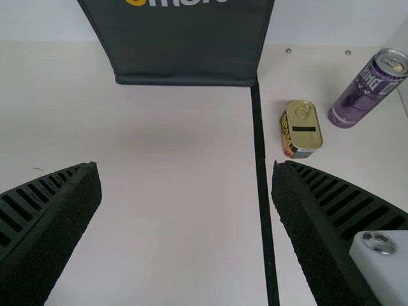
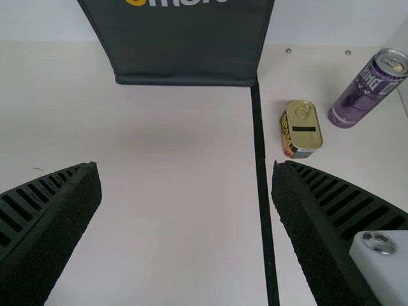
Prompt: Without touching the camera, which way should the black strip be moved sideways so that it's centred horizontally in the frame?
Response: left

